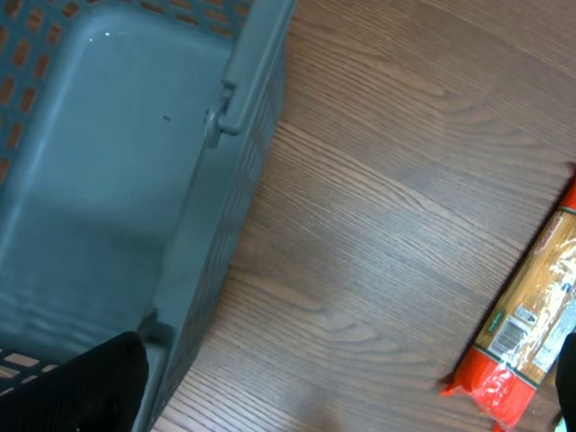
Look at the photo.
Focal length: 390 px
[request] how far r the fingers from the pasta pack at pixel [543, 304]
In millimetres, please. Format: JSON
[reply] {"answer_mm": 379}
